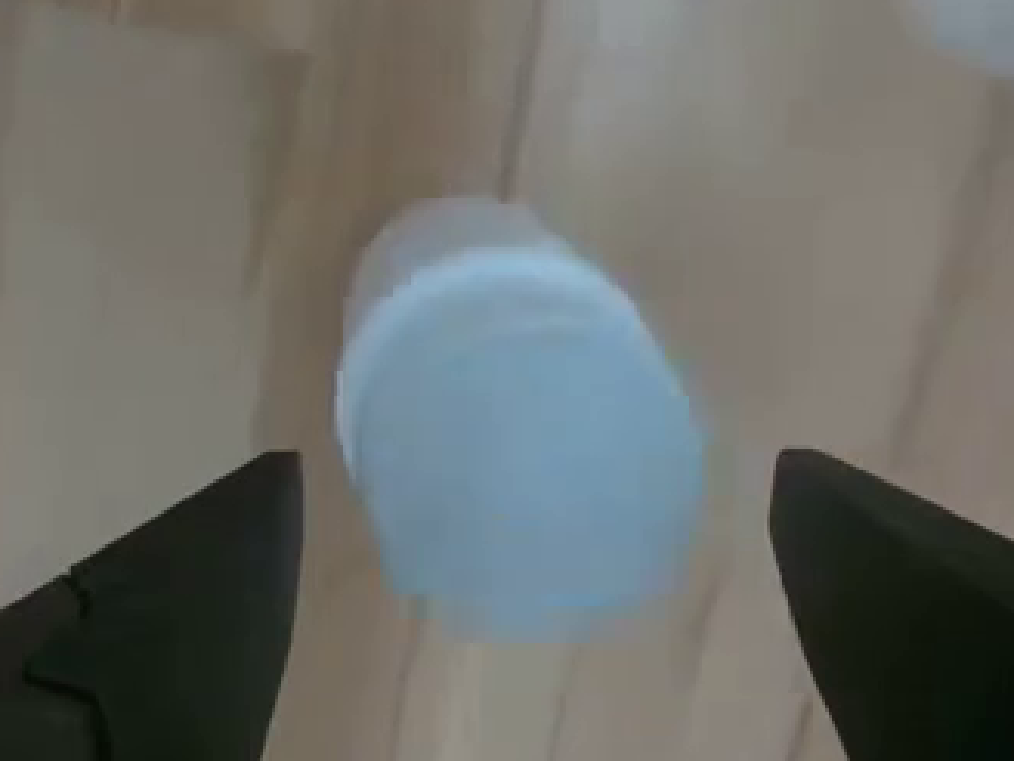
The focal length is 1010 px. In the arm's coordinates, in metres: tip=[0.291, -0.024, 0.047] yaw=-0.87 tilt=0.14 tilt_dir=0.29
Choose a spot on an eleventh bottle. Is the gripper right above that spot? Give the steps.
Eleventh bottle: pixel (517, 409)
Spot straight below the gripper: (542, 486)
Gap right in the image ~ -0.004 m
Gap up in the image ~ 0.012 m
Image right, in the arm's axes = (cos(yaw), sin(yaw)) = (cos(-0.87), sin(-0.87)) = (0.645, -0.764)
Image up, in the arm's axes = (-sin(yaw), cos(yaw)) = (0.764, 0.645)
Move = gap right * image right + gap up * image up = -0.004 * (0.645, -0.764) + 0.012 * (0.764, 0.645) = (0.007, 0.011) m
Goal = tip + move = (0.291, -0.024) + (0.007, 0.011) = (0.298, -0.013) m
Length of the move = sqrt(0.007**2 + 0.011**2) = 0.013 m
Lined up (within 0.02 m)? 0.013 < 0.02, so yes
